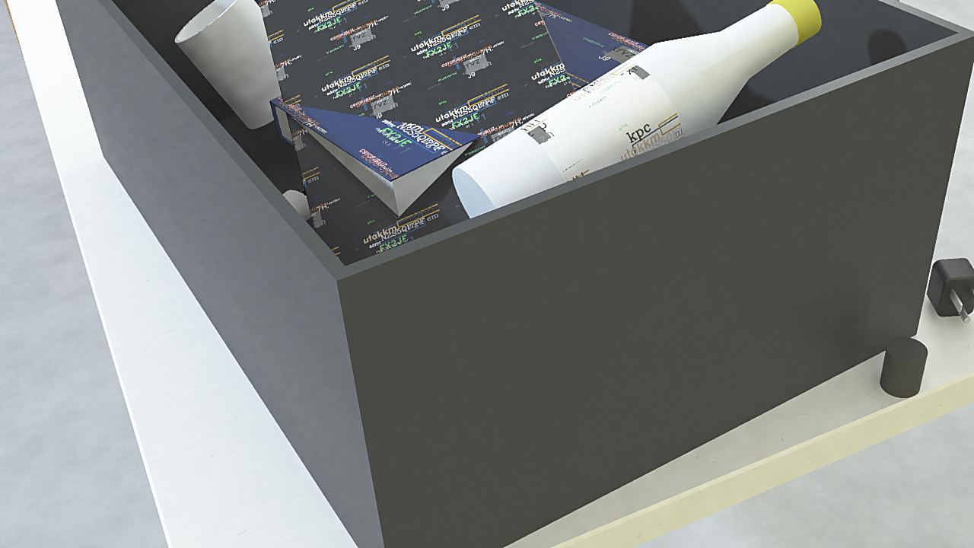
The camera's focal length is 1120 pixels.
the charger at (952, 288) or the mug at (234, 57) farther away: The mug.
the cap at (903, 367) depth from viewpoint: 69.8 cm.
the bottle at (634, 107) z distance from camera: 60.1 cm.
camera range to pixel (457, 417): 56.2 cm.
pixel (345, 83) camera distance: 74.0 cm.
far object pixel (904, 345) vs pixel (382, 514): Pixel (904, 345).
sensor-to-pixel (489, 439) distance: 58.3 cm.
pixel (936, 164) observed depth: 67.3 cm.
